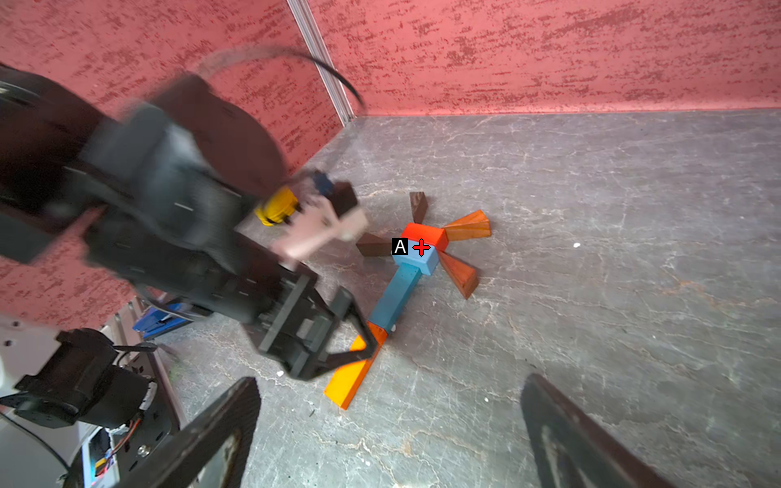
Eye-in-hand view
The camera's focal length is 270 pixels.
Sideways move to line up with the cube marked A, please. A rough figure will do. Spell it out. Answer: Right five centimetres.
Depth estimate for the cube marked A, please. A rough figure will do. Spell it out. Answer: Thirty-eight centimetres.
